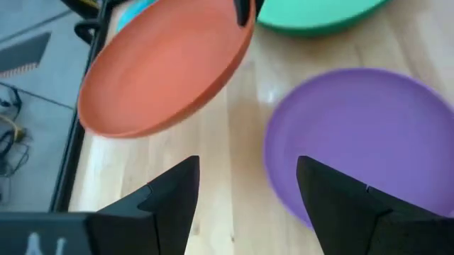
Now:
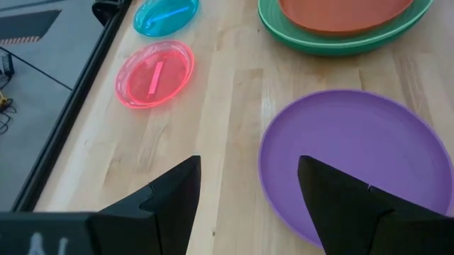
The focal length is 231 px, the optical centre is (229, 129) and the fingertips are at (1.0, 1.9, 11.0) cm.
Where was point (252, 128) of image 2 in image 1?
[253, 124]
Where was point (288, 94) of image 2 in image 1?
[284, 83]
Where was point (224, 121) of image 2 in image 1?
[223, 122]
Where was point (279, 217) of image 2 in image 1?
[294, 217]
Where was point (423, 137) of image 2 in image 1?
[433, 107]
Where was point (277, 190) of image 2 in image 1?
[288, 187]
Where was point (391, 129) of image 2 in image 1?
[398, 103]
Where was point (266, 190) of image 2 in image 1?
[276, 189]
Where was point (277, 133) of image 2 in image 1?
[279, 126]
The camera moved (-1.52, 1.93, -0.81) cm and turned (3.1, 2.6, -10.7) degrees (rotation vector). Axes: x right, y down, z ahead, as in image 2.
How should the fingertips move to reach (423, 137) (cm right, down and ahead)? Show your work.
Match in image 1: (433, 107)
Lens distortion: small
Corrected for the turn = (433, 107) rotated by (-3.1, -2.6, 10.7) degrees = (415, 156)
Parallax in y = 156 - 137 = 19 px
Pixels from centre = 156 - 129 = 27 px
Depth = (focal length * move down - pixels from centre * move ahead) / parallax = (231 * 1.93 - 27 * (-0.81)) / 19 = (445.83 - (-21.87)) / 19 = 467.7 / 19 = 24.6 cm
Right of the camera ≈ 21.0 cm
Down from the camera ≈ 0.8 cm
Offset = (right, down, depth) - fingertips = (21.0, 0.8, 24.6) - (1.0, 1.9, 11.0) = (20.0, -1.1, 13.6) cm
Would the fingertips close on that exact spot? no
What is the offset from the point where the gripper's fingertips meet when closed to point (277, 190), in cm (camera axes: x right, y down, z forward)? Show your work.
Match in image 1: (288, 187)
Lens distortion: small
Corrected for the turn = (288, 187) rotated by (-3.1, -2.6, 10.7) degrees = (265, 209)
Parallax in y = 209 - 190 = 19 px
Pixels from centre = 209 - 129 = 80 px
Depth = (focal length * move down - pixels from centre * move ahead) / parallax = (231 * 1.93 - 80 * (-0.81)) / 19 = (445.83 - (-64.8)) / 19 = 510.63 / 19 = 26.9 cm
Right of the camera = (x - centre x) * depth / focal length = (277 - 229) * 26.9 / 231 = 5.6 cm
Down from the camera = (y - centre y) * depth / focal length = (190 - 129) * 26.9 / 231 = 7.1 cm
Offset = (right, down, depth) - fingertips = (5.6, 7.1, 26.9) - (1.0, 1.9, 11.0) = (4.6, 5.2, 15.9) cm
Would the fingertips close on that exact spot? no
